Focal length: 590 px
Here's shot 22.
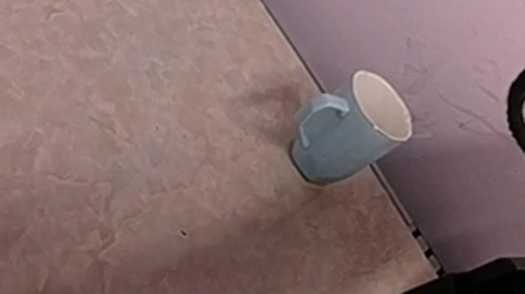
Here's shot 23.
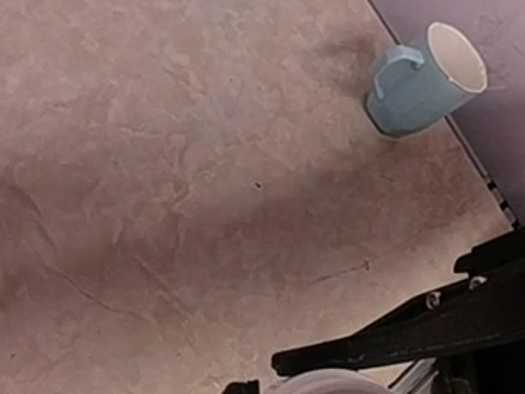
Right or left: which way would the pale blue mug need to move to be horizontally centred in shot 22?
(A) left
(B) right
(A)
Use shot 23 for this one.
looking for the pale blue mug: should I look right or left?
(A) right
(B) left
(A)
